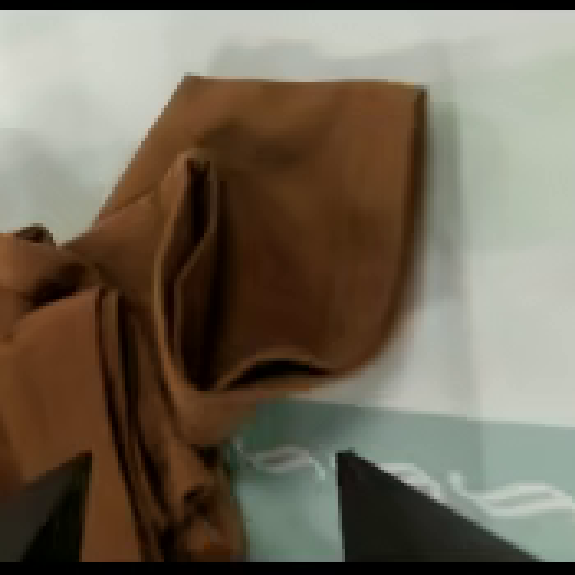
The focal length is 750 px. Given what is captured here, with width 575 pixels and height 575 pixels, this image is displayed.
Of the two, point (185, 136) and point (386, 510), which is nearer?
point (386, 510)

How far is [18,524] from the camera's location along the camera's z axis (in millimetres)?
140

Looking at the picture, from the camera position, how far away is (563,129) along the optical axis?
0.540ft

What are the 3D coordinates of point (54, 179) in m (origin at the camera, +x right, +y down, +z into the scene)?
(-0.083, -0.039, 0.262)

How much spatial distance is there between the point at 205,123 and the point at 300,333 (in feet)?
0.215

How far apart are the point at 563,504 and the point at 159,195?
134 millimetres

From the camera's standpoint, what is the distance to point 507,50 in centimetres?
16.8

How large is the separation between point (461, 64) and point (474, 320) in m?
0.057

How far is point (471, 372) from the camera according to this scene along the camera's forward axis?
17.8cm

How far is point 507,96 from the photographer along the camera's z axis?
168mm

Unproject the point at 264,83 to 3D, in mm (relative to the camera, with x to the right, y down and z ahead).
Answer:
(-6, -54, 204)

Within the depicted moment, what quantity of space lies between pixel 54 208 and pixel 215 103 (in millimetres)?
84

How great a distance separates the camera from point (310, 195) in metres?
0.203

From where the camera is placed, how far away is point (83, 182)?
0.254m

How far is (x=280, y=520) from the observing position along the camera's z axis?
0.218m

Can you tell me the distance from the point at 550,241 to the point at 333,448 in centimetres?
7.8

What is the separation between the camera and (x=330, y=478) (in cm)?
20.6

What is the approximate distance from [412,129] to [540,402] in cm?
6.8

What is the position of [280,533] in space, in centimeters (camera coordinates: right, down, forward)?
(-0.2, 7.2, 21.9)

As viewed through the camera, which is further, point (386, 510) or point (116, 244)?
point (116, 244)
